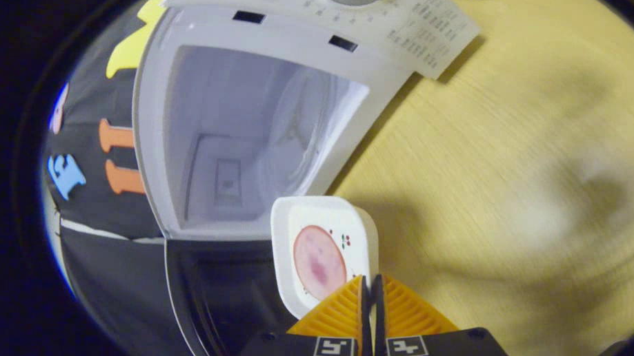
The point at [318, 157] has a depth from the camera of 275 mm.
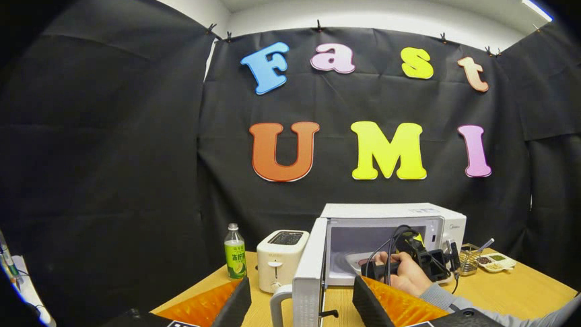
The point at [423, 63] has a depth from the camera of 881 mm.
